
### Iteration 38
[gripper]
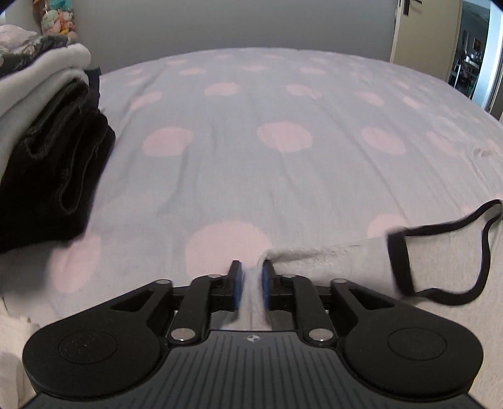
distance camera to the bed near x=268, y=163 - 235 mm
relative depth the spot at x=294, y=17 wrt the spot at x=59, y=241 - 972 mm
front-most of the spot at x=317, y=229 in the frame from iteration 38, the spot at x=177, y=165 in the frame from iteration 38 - the spot at x=317, y=229 in the frame from iteration 38
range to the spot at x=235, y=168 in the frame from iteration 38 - 230 mm

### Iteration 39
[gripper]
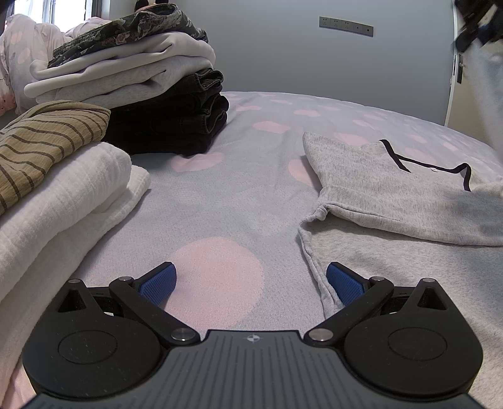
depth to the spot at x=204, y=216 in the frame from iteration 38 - 191 mm
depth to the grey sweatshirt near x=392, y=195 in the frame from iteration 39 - 222 mm
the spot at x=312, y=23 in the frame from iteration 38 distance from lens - 1169 mm
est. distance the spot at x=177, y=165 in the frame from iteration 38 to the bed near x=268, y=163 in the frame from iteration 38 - 95 mm
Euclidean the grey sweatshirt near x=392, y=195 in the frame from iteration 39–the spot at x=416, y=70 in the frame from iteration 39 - 1862 mm
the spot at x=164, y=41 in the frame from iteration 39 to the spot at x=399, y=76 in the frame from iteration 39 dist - 1867 mm
